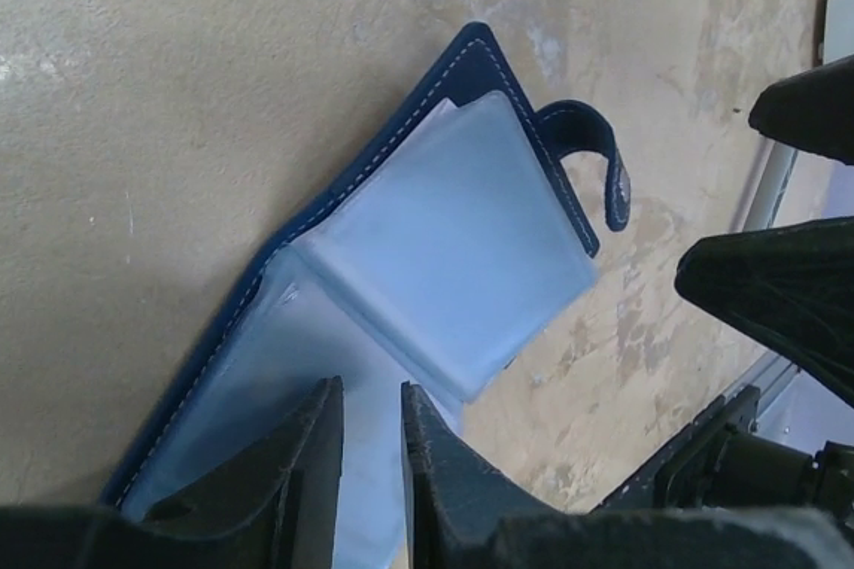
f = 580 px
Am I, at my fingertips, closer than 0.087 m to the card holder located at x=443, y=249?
Yes

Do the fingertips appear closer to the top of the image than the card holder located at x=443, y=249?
No

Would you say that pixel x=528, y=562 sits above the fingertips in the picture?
No

